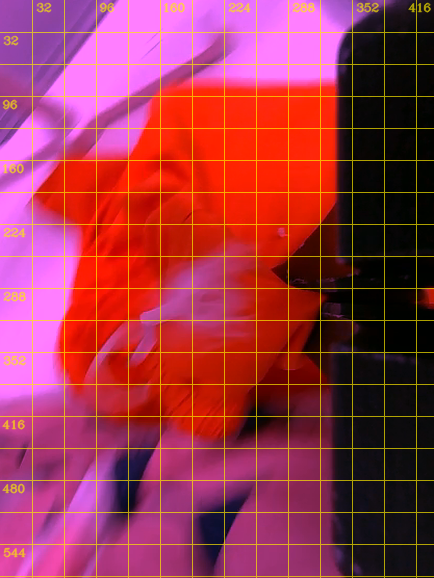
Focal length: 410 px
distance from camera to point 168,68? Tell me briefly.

Close to 40.8 cm.

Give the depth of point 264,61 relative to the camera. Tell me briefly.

Around 39.4 cm.

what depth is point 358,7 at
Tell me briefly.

Approximately 36.5 cm.

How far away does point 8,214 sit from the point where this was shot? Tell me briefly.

About 50.1 cm.

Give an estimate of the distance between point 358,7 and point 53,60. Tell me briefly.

The distance is about 34.7 cm.

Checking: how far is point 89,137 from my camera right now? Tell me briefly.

Around 45.4 cm.

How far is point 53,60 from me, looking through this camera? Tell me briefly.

Close to 48.6 cm.

